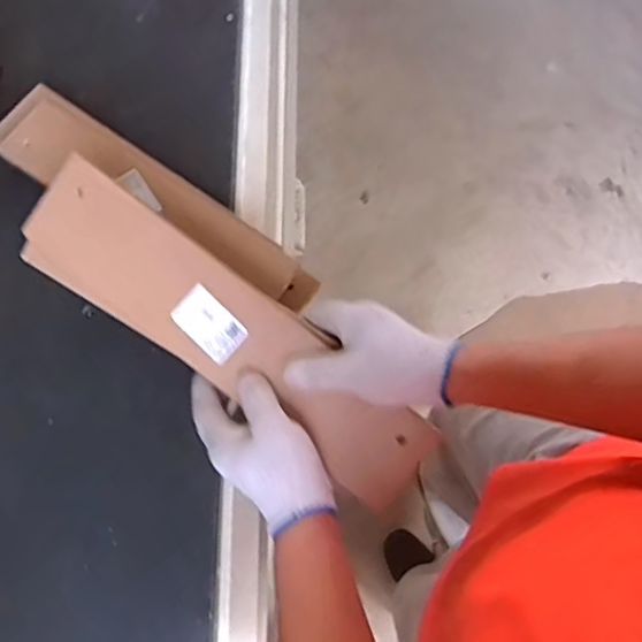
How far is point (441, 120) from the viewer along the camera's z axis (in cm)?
182.6

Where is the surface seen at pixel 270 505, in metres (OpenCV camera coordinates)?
(-0.040, 0.147, 0.511)

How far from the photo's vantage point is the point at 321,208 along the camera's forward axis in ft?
5.544

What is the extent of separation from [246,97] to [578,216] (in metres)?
1.159

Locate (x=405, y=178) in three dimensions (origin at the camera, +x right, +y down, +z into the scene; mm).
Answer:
(234, -394, 1780)

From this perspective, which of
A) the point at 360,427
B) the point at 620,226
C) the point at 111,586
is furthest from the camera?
the point at 620,226

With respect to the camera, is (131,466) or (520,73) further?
(520,73)

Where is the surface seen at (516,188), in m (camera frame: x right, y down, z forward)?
(0.519, -0.354, 1.710)

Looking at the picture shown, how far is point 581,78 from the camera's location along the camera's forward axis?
1820mm

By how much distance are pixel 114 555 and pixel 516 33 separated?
5.696ft

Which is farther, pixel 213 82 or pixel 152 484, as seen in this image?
pixel 213 82

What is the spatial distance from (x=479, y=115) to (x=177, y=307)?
148.8 cm

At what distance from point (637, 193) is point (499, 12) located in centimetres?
63.6

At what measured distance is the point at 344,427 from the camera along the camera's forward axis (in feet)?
1.815

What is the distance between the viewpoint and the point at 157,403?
2.239 ft

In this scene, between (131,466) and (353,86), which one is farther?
(353,86)

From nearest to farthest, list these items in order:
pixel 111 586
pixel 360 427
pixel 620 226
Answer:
pixel 360 427 → pixel 111 586 → pixel 620 226

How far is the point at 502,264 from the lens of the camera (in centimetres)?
166.5

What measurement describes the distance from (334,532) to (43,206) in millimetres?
383

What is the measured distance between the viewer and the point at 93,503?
0.671m

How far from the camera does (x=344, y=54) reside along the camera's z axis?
1.831 metres

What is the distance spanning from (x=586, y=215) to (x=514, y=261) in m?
0.246

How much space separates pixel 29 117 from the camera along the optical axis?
0.737 meters
